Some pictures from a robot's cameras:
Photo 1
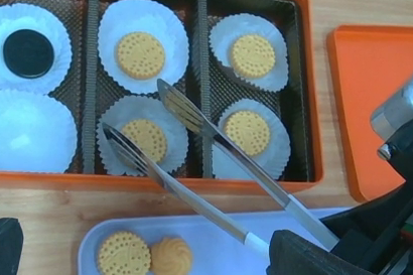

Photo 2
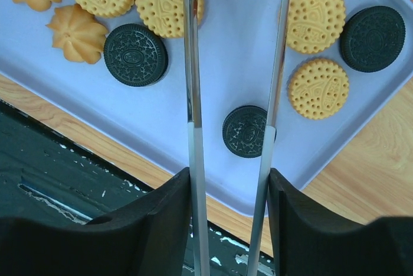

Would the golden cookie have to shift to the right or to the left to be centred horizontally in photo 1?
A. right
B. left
A.
